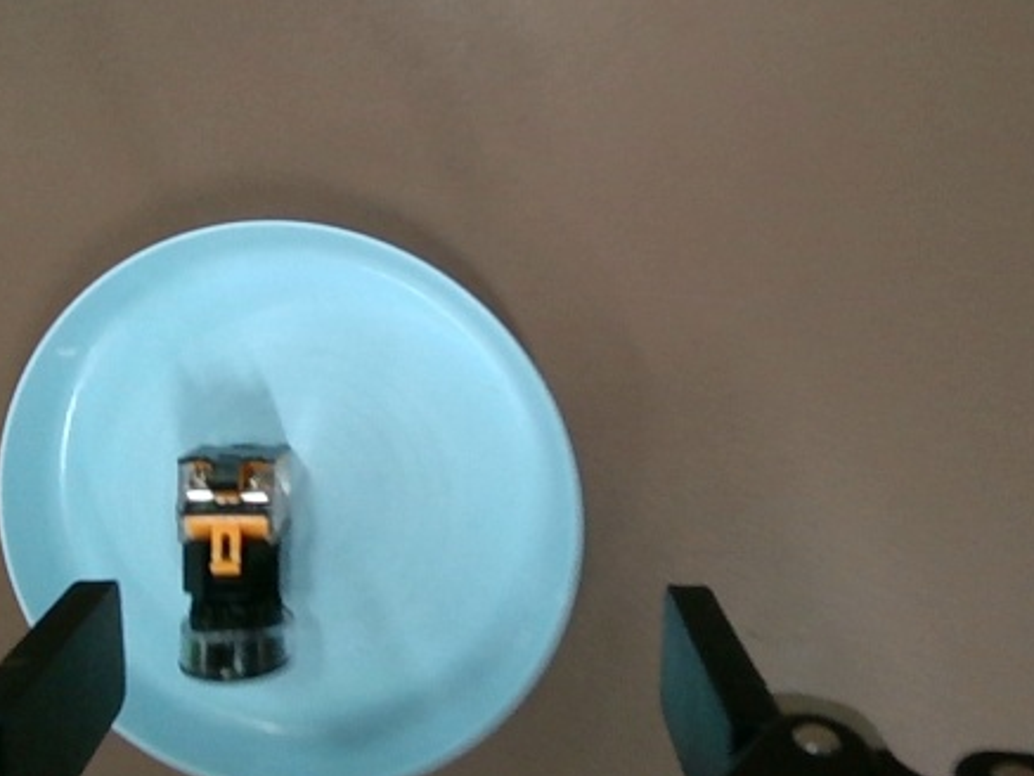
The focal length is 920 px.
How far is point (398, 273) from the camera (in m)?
0.282
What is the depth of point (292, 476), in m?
0.301
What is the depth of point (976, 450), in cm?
28.5
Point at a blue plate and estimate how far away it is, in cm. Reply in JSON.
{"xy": [308, 337], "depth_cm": 29.4}
